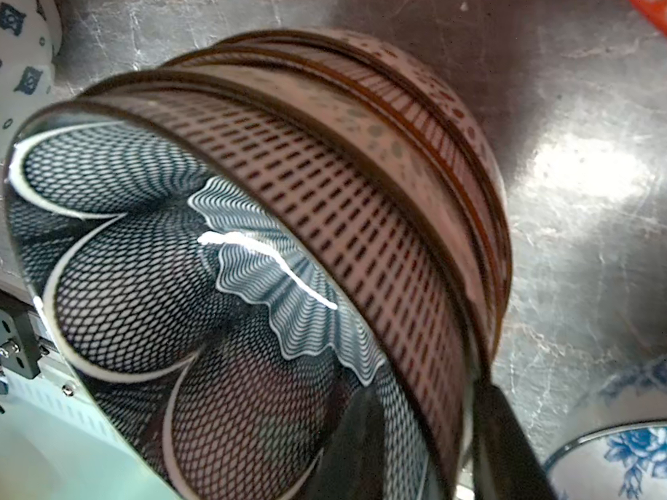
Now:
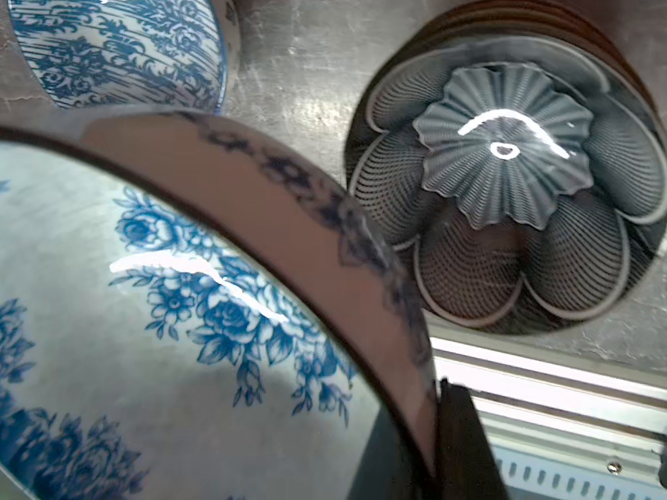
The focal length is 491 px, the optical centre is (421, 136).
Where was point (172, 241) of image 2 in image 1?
out of view
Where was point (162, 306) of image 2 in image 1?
out of view
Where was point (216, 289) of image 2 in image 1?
out of view
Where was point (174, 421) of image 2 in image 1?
out of view
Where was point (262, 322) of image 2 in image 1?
out of view
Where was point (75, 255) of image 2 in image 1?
out of view
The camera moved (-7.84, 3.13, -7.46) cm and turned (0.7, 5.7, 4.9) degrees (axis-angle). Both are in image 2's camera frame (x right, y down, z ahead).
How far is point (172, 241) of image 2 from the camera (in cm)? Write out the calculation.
Match in image 1: out of view, so can't triangulate
Depth ≈ 13.8 cm
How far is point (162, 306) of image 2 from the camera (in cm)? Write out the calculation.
Match in image 1: out of view, so can't triangulate
Depth ≈ 14.1 cm
